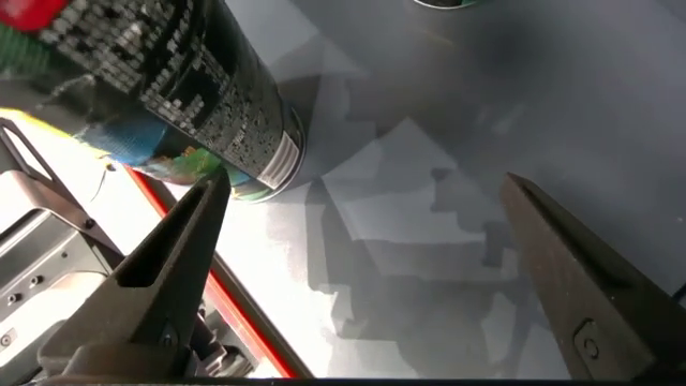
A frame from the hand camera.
Query: Find the depth of the spot at (433, 30). Give it in millimetres. Don't use digits.
Result: Two hundred twenty-one millimetres
Query: Find the depth of the spot at (432, 284). Give it in millimetres. Don't use digits.
Result: One hundred ninety-four millimetres
Query: Find the depth of the spot at (610, 18). Give it in millimetres. Don't use digits.
Result: Two hundred twenty-one millimetres
Query: Find the depth of the spot at (419, 73). Give it in millimetres. Don't use digits.
Result: Two hundred seventeen millimetres
Query: Find the depth of the spot at (488, 254). Give it in millimetres. Don't use digits.
Result: One hundred ninety-six millimetres
Query: Find the depth of the spot at (104, 75). Give it in millimetres. Don't use digits.
Result: Seventy-one millimetres
Query: Distance between the spot at (488, 254) and the spot at (194, 83) please
Give it in millimetres. Don't use digits.
Result: One hundred seventy-one millimetres
Query: Work out how far the spot at (419, 73) is from the spot at (433, 30). Give it in millimetres. Don't use digits.
Result: Thirty-one millimetres
